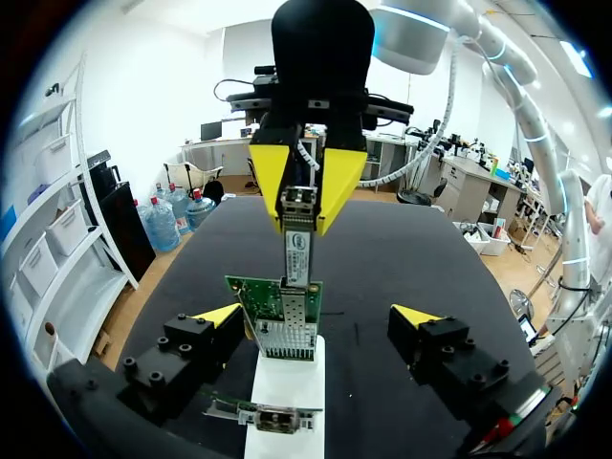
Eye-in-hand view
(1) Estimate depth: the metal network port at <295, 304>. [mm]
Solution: 132 millimeters, roughly.
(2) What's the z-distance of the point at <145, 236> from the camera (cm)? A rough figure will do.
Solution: Approximately 121 centimeters.
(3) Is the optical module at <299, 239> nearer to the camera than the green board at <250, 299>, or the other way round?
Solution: It looks like the optical module is nearer.
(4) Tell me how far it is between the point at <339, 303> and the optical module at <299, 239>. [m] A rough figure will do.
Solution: Around 0.21 meters, point to point.
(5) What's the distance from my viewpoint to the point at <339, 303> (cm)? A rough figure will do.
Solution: It's about 29 centimeters away.
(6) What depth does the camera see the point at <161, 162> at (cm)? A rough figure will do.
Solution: Roughly 168 centimeters from the viewpoint.
